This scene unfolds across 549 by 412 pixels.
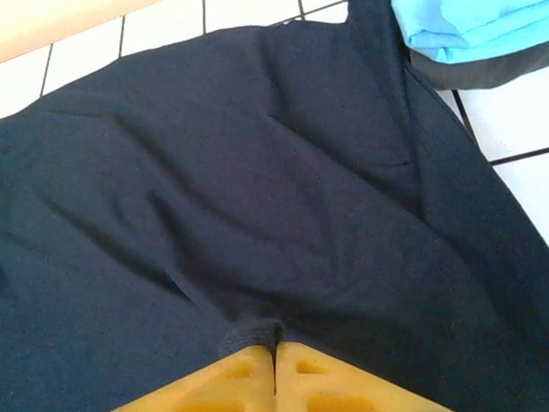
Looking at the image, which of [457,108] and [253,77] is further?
[253,77]

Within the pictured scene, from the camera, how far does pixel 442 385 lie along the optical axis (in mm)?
256

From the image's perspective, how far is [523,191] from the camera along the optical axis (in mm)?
299

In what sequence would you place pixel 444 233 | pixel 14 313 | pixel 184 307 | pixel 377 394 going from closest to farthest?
pixel 377 394 < pixel 444 233 < pixel 184 307 < pixel 14 313

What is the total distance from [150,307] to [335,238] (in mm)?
144

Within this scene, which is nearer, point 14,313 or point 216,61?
point 14,313

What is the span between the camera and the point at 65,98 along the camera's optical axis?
463mm

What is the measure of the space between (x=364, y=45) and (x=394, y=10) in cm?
5.5

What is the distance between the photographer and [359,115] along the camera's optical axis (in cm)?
36.1

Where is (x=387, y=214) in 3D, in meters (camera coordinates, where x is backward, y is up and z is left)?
(-0.310, -0.005, -0.074)

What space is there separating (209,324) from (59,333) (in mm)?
128

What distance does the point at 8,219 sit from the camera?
0.42 meters

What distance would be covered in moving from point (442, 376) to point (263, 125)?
0.23 metres

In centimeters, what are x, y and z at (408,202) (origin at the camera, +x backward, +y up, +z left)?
(-31.6, 0.3, -8.9)

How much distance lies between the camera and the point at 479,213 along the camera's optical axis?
28.6 centimetres

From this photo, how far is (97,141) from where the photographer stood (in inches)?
16.62

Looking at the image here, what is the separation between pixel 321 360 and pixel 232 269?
258 mm

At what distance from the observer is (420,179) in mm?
313

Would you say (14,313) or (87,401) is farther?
(14,313)

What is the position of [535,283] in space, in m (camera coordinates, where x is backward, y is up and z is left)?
(-0.258, -0.042, -0.141)

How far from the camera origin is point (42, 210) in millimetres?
407

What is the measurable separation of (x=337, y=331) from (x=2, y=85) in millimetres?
491

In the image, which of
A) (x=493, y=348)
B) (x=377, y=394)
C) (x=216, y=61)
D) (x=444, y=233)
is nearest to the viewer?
(x=377, y=394)
